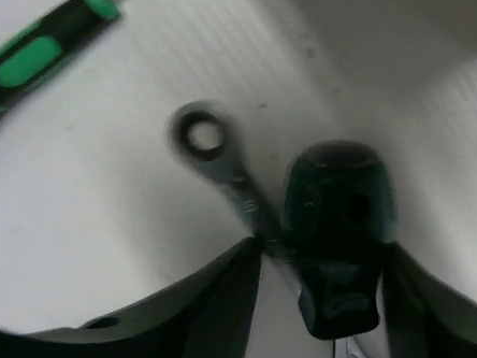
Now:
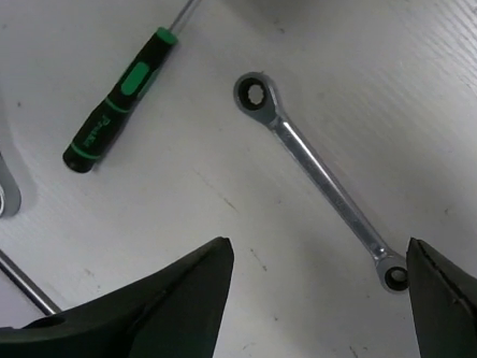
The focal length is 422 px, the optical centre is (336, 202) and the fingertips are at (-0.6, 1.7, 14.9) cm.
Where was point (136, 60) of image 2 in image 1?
[38, 32]
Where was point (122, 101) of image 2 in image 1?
out of view
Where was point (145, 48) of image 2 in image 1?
[57, 15]
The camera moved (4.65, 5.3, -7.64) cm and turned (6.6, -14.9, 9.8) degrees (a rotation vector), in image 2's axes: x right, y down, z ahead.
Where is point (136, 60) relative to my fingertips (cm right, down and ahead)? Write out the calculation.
Same point in image 1: (38, 32)
Lens distortion: small
Corrected for the turn = (38, 32) rotated by (-6.6, 14.9, -9.8) degrees = (169, 140)
Shift in y = 140 - 60 = 80 px
Pixels from centre = 140 - 202 = -62 px
Depth = (focal length * move down - pixels from centre * move ahead) / shift = (422 * 5.3 - (-62) * (-7.64)) / 80 = (2236.6 - 473.68) / 80 = 1762.92 / 80 = 22.0 cm
Right of the camera = (x - centre x) * depth / focal length = (136 - 336) * 22.0 / 422 = -10.4 cm
Down from the camera = (y - centre y) * depth / focal length = (60 - 202) * 22.0 / 422 = -7.4 cm
Offset = (right, down, depth) - fingertips = (-10.4, -7.4, 22.0) - (-0.6, 1.7, 14.9) = (-9.8, -9.1, 7.1) cm
Would closing now pinch that exact spot? no
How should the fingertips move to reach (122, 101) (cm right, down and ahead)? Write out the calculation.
Same point in image 1: out of view, so can't triangulate
Depth by eye ≈ 22.6 cm
Right of the camera = (x - centre x) * depth / focal length = (122 - 336) * 22.6 / 422 = -11.5 cm
Down from the camera = (y - centre y) * depth / focal length = (101 - 202) * 22.6 / 422 = -5.4 cm
Offset = (right, down, depth) - fingertips = (-11.5, -5.4, 22.6) - (-0.6, 1.7, 14.9) = (-10.9, -7.1, 7.7) cm
Would closing now pinch that exact spot? no
